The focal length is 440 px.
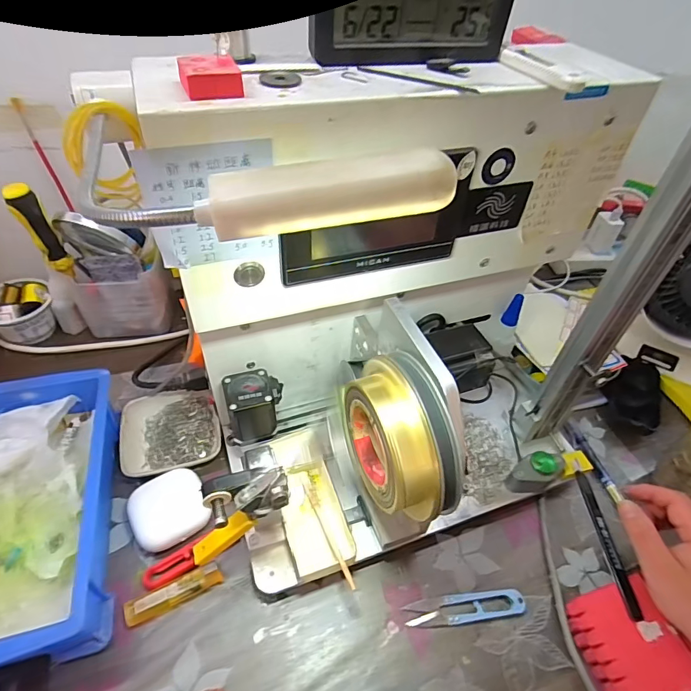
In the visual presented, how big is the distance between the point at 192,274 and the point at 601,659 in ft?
1.40

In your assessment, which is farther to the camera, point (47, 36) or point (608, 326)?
point (47, 36)

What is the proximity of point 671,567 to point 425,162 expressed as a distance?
1.229ft

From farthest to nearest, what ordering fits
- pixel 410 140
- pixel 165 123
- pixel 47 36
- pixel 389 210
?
pixel 47 36
pixel 410 140
pixel 165 123
pixel 389 210

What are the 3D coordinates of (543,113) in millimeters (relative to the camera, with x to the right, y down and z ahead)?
(135, -158, 301)

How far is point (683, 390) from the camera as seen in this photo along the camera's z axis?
0.54m

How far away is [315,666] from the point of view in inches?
13.73

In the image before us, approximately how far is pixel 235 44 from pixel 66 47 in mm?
282

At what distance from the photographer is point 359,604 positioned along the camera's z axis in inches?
15.01

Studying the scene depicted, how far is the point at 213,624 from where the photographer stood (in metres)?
0.37

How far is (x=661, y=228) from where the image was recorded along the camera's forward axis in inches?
11.80

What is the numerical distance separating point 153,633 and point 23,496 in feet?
0.53

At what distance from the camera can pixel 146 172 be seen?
0.24 meters

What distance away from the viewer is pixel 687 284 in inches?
20.58

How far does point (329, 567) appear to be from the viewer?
378 millimetres

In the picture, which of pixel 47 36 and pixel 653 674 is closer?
pixel 653 674

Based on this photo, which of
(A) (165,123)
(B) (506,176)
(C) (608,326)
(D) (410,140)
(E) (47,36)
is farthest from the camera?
(E) (47,36)

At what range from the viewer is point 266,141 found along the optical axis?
0.25 meters

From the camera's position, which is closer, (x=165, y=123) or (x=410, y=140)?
(x=165, y=123)

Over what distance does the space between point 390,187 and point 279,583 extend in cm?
34.4

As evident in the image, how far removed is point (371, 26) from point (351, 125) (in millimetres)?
80

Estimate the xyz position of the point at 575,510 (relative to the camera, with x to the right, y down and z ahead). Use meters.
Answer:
(0.232, 0.166, 0.444)

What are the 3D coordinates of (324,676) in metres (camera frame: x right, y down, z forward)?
(-0.016, 0.258, 0.345)
